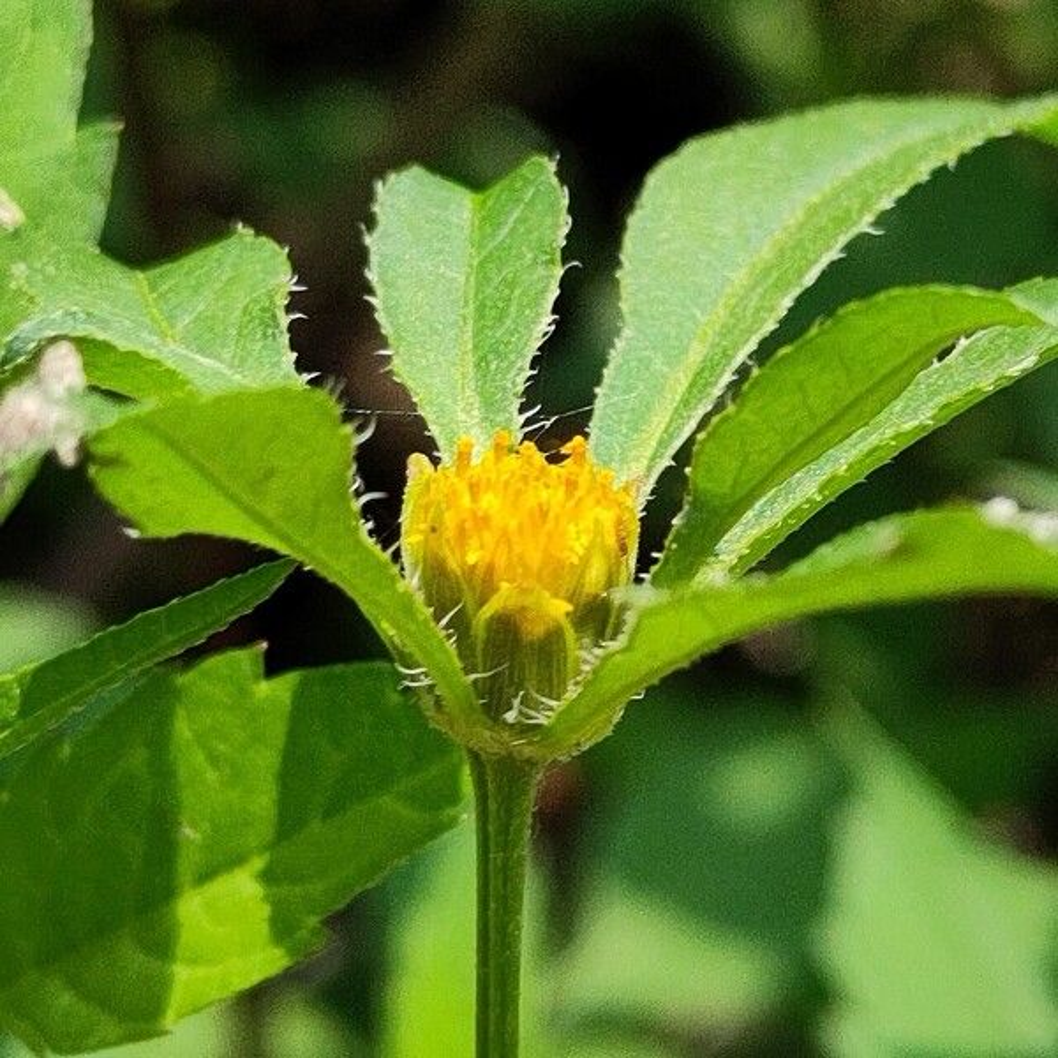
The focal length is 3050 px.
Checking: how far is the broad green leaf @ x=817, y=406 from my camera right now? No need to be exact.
Approximately 11 cm
